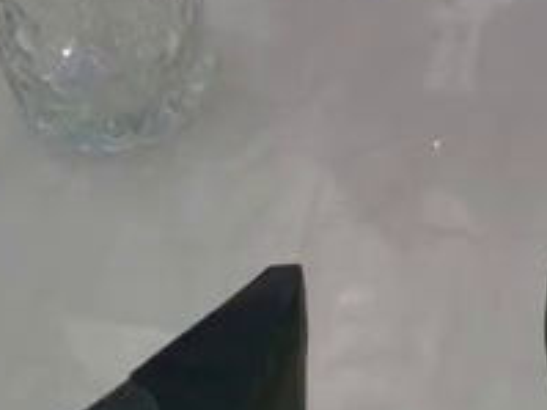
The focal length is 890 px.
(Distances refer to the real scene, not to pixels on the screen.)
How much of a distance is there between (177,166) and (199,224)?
0.078ft

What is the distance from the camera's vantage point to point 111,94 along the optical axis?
0.253 m

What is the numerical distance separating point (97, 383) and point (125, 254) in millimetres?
39

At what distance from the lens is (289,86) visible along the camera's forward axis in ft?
0.928

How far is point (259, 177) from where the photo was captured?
0.849 feet

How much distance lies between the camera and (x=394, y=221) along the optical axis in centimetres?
24.3

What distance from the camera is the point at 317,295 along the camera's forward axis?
9.06 inches

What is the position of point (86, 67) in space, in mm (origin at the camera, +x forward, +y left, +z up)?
(246, 50, 38)

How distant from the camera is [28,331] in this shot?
0.763ft

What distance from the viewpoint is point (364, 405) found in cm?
20.8

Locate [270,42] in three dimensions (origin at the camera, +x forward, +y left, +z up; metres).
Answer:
(0.298, 0.000, 0.055)

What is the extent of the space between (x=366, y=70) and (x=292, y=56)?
0.085 ft

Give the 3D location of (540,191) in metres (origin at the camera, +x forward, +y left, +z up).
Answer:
(0.245, -0.075, 0.004)

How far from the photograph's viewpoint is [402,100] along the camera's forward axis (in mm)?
274

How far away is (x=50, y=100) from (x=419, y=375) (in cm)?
12.8

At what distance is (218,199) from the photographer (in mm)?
255
